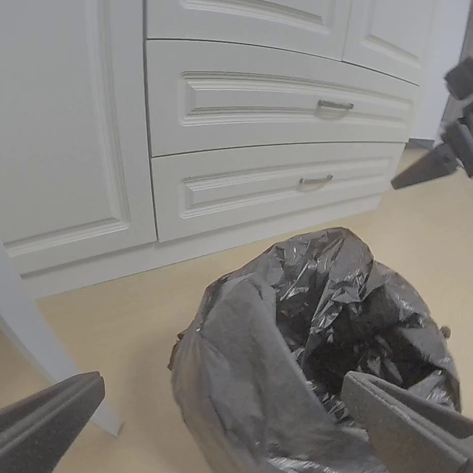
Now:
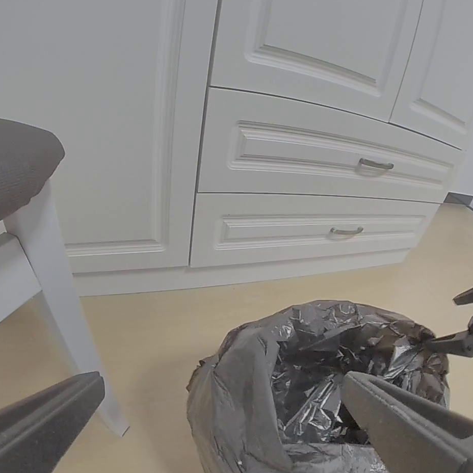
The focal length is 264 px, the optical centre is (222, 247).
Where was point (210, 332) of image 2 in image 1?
[192, 306]
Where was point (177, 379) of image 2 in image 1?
[159, 361]
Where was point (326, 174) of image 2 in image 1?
[286, 120]
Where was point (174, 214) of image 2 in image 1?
[130, 185]
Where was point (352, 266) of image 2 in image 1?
[327, 218]
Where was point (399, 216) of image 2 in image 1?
[367, 159]
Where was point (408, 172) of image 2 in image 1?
[369, 112]
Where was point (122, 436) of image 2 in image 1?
[119, 434]
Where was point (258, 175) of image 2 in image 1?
[213, 129]
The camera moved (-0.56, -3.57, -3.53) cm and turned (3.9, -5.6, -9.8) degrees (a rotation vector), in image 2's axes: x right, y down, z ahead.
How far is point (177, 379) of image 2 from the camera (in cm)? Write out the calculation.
In image 1: (159, 361)
Lens distortion: too large to triangulate
Depth by eye: about 45.5 cm
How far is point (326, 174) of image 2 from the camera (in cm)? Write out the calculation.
In image 1: (286, 120)
Lens distortion: too large to triangulate
Depth by eye: about 52.2 cm
